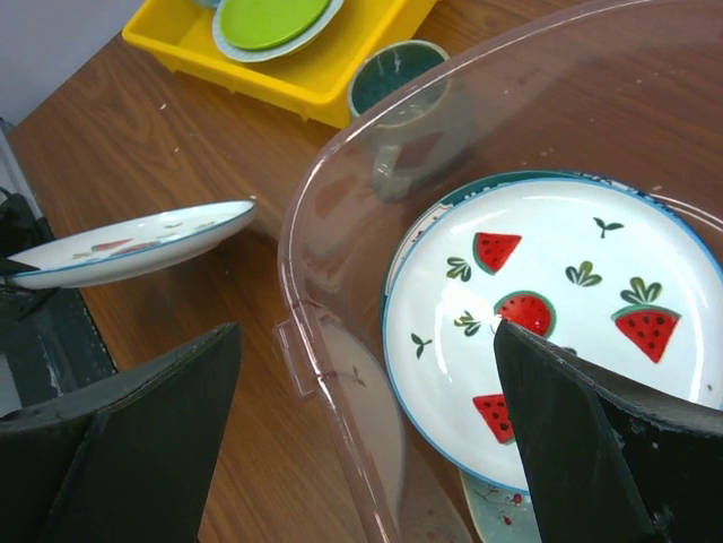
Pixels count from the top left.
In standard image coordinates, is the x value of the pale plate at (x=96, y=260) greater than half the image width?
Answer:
No
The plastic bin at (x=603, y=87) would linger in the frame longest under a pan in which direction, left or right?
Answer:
Right
